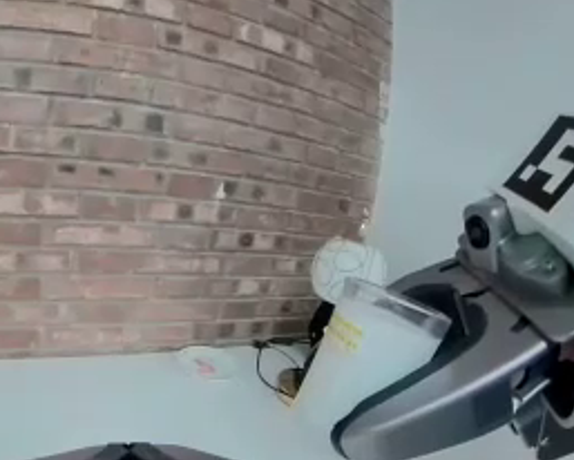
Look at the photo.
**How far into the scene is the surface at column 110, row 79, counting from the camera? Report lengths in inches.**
21.8

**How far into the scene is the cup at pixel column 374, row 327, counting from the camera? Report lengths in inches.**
6.0

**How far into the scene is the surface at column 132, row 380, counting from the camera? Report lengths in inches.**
22.9

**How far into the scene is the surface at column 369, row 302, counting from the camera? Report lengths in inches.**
6.2

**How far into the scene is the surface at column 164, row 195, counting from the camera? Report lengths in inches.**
26.1

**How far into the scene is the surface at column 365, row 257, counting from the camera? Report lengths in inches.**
23.8

